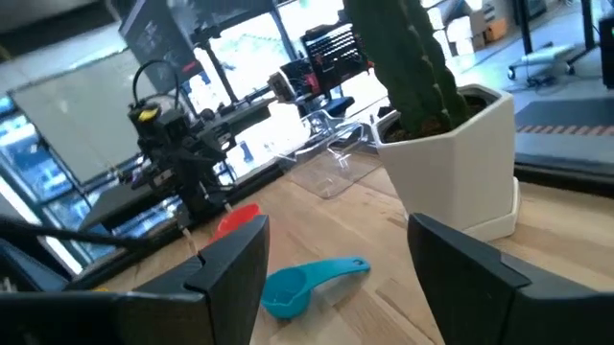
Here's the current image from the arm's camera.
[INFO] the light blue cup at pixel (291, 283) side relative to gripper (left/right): Left.
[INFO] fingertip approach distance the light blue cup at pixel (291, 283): 21 cm.
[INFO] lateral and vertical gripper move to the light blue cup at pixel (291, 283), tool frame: Left by 4 cm, down by 20 cm.
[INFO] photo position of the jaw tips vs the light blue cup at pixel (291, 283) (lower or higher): Higher.
